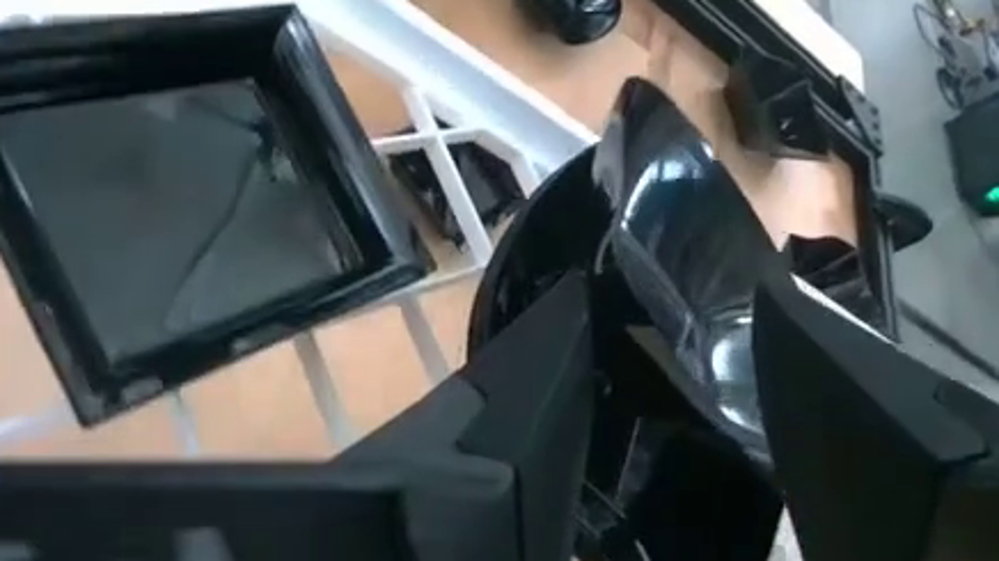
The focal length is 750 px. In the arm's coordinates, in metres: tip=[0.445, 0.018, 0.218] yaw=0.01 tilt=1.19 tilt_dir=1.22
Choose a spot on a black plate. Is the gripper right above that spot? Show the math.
Black plate: at (161, 149)
Going straight down, the gripper lands at: (673, 336)
Gap right in the image: about -0.068 m
Gap up in the image: about 0.036 m
Image right, in the arm's axes = (cos(yaw), sin(yaw)) = (cos(0.01), sin(0.01)) = (1.000, 0.010)
Image up, in the arm's axes = (-sin(yaw), cos(yaw)) = (-0.010, 1.000)
Move = gap right * image right + gap up * image up = -0.068 * (1.000, 0.010) + 0.036 * (-0.010, 1.000) = (-0.068, 0.035) m
Target = tip + move = (0.445, 0.018) + (-0.068, 0.035) = (0.377, 0.053) m
Length of the move = sqrt((-0.068)^2 + 0.035^2) = 0.076 m
Lined up (within 0.02 m)? 0.076 >= 0.02, so no
